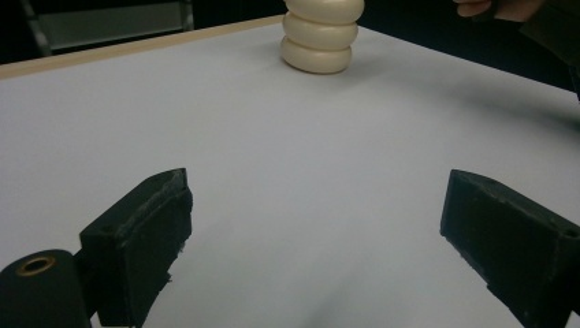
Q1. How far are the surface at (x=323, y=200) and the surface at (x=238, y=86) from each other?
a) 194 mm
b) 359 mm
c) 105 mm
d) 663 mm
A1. a

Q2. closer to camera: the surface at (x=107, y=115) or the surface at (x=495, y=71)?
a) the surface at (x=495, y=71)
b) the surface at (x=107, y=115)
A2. b

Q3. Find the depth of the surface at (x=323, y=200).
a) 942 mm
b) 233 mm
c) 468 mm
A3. b

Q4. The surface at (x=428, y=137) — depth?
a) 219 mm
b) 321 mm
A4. b

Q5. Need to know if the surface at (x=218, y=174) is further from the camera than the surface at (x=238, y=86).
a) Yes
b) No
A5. b

